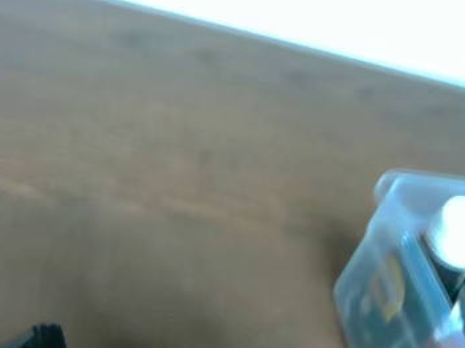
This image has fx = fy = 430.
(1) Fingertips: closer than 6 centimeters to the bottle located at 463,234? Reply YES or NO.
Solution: NO
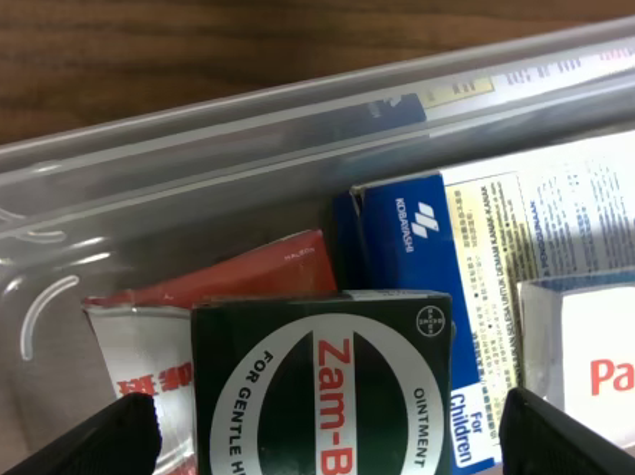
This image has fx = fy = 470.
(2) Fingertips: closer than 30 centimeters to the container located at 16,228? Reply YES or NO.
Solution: YES
